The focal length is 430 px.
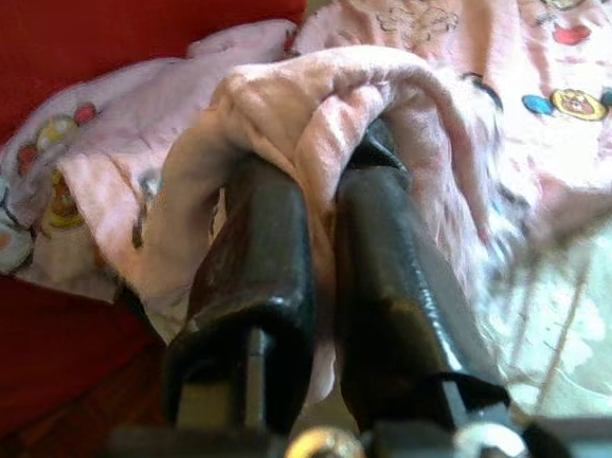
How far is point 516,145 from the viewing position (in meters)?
0.564

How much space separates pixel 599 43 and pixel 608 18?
0.101 meters

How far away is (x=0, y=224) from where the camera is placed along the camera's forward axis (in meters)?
0.520

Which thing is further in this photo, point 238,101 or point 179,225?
point 179,225

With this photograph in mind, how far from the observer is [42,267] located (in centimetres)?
52.1

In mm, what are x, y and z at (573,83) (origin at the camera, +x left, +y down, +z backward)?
(-419, -229, -660)

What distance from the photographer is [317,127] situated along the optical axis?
0.250 ft

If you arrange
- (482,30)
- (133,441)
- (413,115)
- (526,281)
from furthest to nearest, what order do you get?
(482,30)
(526,281)
(413,115)
(133,441)

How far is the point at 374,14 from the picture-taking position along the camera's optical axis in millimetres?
789

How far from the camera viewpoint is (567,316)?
43.0 centimetres

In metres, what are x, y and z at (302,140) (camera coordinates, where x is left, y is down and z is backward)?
(0.001, -0.016, -0.077)

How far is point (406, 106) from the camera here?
99 mm

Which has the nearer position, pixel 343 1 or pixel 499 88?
pixel 499 88

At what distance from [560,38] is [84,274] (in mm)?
848

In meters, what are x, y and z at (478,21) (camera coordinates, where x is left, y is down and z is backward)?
(-0.312, -0.377, -0.762)

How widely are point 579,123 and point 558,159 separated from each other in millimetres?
100

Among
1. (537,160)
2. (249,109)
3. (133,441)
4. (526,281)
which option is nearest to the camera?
(133,441)

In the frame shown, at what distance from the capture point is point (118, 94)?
58.7cm

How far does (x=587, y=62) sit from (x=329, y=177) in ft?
2.661

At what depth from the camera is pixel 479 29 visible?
747 mm

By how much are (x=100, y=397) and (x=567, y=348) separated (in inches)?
32.65

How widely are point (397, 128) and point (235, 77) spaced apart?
0.131 ft

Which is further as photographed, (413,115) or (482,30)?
(482,30)
